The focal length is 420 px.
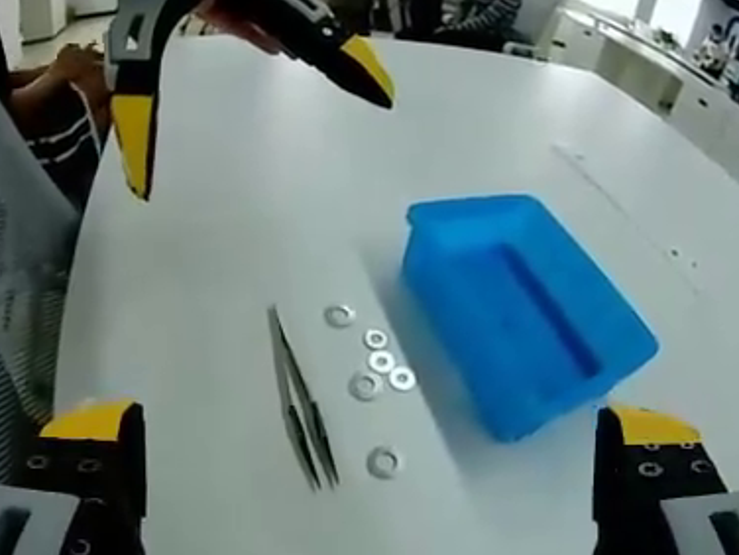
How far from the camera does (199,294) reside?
0.26m

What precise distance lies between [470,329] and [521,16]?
7.731 ft

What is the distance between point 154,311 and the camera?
245 millimetres

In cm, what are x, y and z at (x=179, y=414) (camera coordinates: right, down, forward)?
(-10.4, 7.8, 20.5)

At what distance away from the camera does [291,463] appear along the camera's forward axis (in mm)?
200

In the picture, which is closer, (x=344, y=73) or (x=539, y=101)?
(x=344, y=73)

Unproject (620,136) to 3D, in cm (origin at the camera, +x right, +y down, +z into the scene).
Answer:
(47.0, -24.8, 64.0)

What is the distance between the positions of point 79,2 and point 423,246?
15.577ft

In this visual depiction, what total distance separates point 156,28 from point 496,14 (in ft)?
7.20

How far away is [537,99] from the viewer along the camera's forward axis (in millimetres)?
671

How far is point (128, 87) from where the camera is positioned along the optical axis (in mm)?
155

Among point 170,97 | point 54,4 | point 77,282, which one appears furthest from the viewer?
point 54,4

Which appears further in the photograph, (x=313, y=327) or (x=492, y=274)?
(x=492, y=274)

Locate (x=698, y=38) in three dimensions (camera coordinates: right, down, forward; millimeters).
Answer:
(4726, -3186, 3745)

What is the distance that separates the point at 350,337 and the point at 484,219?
0.465ft

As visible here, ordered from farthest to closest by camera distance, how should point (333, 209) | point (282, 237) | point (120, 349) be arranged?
point (333, 209) > point (282, 237) > point (120, 349)

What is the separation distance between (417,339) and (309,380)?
77 mm

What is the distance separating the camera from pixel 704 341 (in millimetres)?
305

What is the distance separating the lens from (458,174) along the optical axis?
0.43m

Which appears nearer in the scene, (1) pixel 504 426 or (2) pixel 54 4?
(1) pixel 504 426

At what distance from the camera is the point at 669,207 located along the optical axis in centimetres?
48.2

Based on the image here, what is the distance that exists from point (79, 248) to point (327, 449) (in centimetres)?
23.3

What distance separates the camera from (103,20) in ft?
9.65
